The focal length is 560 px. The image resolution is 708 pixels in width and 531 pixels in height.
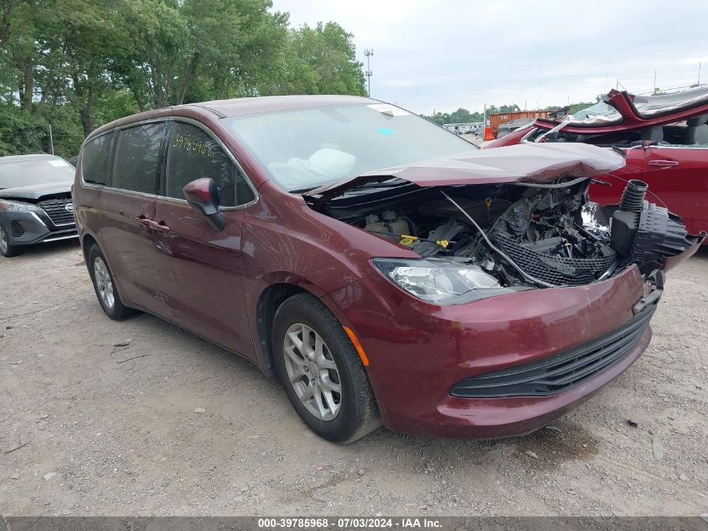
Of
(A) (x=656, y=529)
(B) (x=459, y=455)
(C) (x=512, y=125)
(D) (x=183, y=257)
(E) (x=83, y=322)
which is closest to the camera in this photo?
(A) (x=656, y=529)

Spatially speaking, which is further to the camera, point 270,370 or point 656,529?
point 270,370

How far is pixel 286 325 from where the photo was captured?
286 cm

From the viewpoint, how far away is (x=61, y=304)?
19.6ft

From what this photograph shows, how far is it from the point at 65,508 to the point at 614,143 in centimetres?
583

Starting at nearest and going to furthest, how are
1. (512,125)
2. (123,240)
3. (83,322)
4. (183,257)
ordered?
(183,257), (123,240), (83,322), (512,125)

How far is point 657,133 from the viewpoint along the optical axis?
5.81 m

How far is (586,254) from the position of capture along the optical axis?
3.15 meters

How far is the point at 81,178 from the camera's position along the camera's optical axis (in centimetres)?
530

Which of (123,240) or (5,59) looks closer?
(123,240)

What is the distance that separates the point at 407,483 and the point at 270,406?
3.61ft

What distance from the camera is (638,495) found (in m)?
2.36

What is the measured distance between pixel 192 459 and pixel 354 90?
77965 mm

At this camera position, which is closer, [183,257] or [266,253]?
[266,253]

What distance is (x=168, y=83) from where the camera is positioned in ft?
102

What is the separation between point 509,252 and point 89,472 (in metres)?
2.38

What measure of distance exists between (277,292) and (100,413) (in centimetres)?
152

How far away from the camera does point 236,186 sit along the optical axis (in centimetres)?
315

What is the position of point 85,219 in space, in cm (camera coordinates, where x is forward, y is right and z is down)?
(514, -246, -42)

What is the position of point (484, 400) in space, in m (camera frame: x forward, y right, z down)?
(2.33, 0.54, 0.56)

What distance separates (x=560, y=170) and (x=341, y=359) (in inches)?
53.9

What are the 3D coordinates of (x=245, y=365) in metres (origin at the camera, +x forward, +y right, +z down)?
(3.96, -0.76, 0.70)

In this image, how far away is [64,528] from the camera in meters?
2.46
